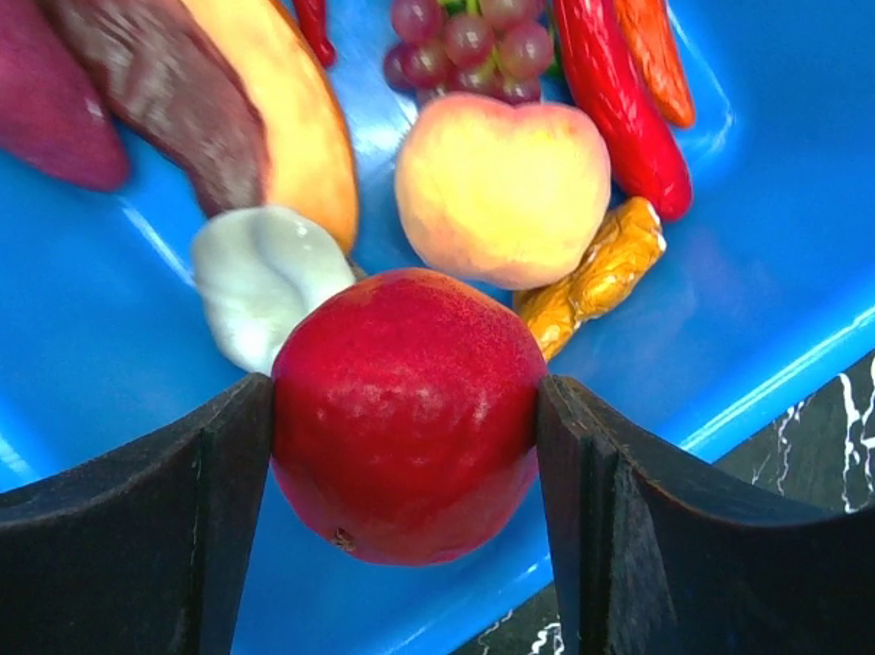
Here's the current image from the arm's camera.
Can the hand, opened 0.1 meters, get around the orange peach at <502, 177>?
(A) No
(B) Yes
B
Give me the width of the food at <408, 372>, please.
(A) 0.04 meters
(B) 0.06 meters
B
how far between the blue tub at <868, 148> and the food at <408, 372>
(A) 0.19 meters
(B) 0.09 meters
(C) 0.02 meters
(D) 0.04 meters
A
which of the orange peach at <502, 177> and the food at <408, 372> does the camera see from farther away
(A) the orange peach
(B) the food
A
